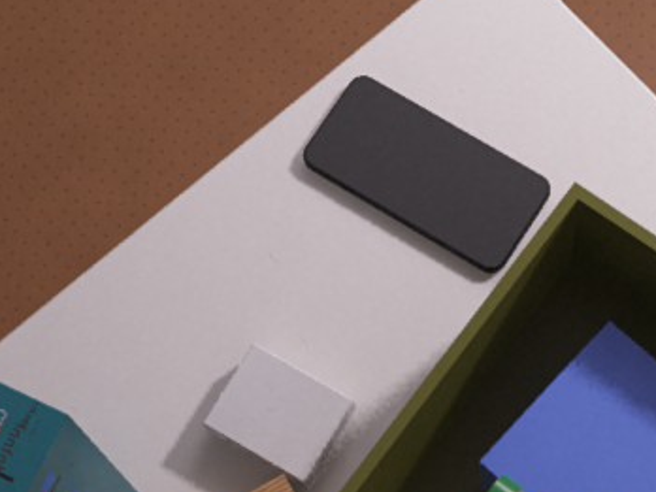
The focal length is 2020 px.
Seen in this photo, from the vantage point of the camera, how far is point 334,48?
84.09 inches

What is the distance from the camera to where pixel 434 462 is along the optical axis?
3.989 ft

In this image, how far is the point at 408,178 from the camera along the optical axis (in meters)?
1.269

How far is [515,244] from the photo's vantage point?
4.101 feet

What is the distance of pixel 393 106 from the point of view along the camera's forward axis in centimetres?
128.5

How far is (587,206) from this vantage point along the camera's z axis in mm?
1138

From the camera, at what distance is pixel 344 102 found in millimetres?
1288
